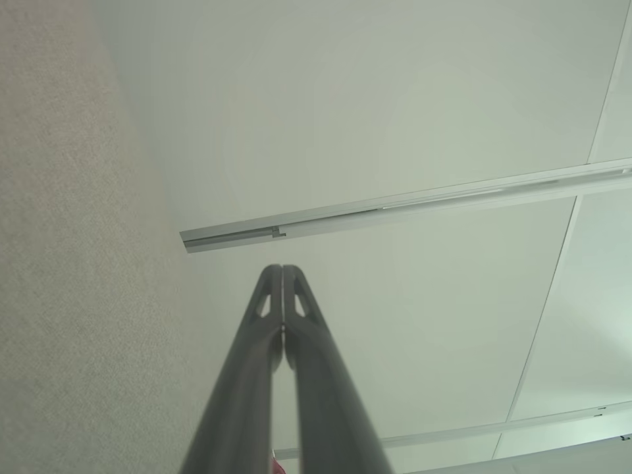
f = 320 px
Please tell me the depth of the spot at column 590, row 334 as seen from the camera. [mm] Estimated at 1153 mm.
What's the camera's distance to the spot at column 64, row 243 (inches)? The camera is 7.9 in from the spot at column 64, row 243.
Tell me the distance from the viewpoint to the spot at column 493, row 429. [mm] 1361 mm, roughly.
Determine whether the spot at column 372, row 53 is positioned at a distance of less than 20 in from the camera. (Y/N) N
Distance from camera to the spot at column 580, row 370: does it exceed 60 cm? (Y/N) Y
